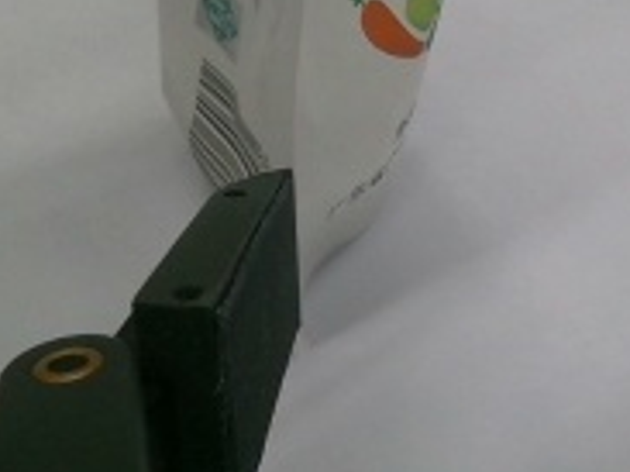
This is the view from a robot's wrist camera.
| spatial distance point (339, 160) to point (297, 118) (cm) | 1.9 |
| point (225, 459) vs point (74, 43) farther | point (74, 43) |
| point (425, 211) vs point (339, 160) nearer | point (339, 160) |
